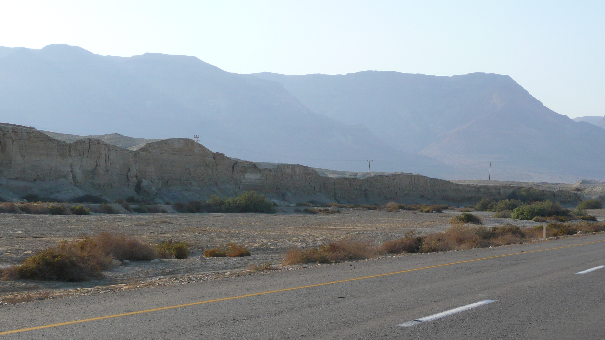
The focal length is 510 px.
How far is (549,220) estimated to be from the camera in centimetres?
4665

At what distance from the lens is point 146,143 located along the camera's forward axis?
5663 centimetres

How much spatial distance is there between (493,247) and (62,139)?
44.9 metres

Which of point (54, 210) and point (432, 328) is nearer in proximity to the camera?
point (432, 328)

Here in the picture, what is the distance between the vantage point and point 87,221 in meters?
30.0

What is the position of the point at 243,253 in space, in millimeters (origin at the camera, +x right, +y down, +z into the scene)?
(-2108, 3001, 18118)

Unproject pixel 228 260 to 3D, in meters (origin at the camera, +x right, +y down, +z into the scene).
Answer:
(-2.46, 3.00, 16.79)

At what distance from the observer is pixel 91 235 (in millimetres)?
21990

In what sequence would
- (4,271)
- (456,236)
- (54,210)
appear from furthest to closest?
1. (54,210)
2. (456,236)
3. (4,271)

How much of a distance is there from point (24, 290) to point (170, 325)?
5.88m

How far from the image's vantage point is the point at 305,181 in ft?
226

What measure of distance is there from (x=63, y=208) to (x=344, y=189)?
145ft

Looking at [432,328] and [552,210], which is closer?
[432,328]

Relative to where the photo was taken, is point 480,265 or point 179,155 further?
point 179,155

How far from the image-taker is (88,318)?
7.19m

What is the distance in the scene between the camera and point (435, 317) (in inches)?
283

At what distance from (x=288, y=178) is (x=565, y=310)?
59651 mm

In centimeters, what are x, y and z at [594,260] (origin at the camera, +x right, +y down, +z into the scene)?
(873, 270, 1519)

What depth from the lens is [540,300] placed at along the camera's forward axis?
866 cm

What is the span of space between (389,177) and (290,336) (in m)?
72.3

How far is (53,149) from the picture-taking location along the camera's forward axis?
154 ft

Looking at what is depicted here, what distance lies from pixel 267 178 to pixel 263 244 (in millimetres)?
42606

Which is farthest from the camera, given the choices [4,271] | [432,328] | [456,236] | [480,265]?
[456,236]
